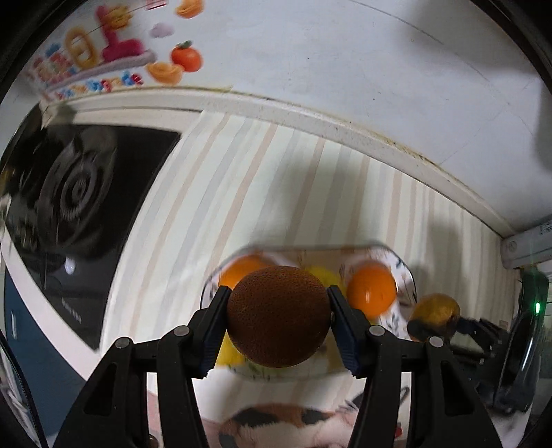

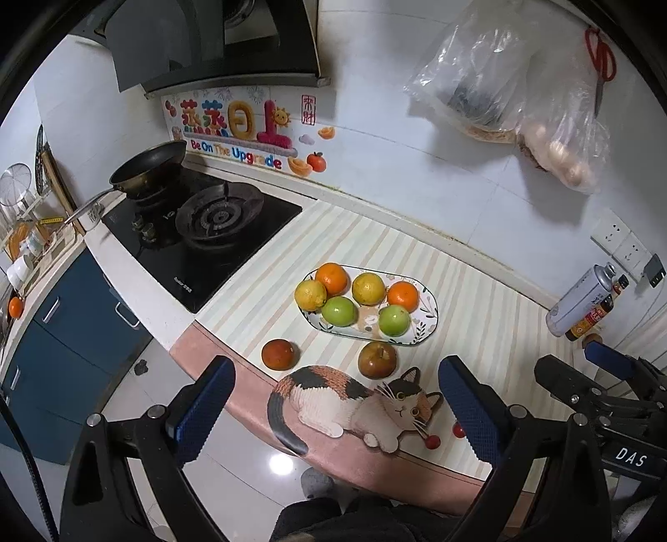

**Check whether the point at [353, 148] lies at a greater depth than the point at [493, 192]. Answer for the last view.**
yes

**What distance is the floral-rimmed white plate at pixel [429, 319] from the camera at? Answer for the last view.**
48.4 centimetres

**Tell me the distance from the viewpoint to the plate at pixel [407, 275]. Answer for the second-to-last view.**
24.8 centimetres

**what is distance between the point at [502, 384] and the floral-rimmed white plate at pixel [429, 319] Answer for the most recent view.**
22.0 centimetres

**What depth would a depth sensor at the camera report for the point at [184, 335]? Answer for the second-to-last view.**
7.0 centimetres

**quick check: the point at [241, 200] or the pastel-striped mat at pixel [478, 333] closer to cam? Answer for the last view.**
the pastel-striped mat at pixel [478, 333]

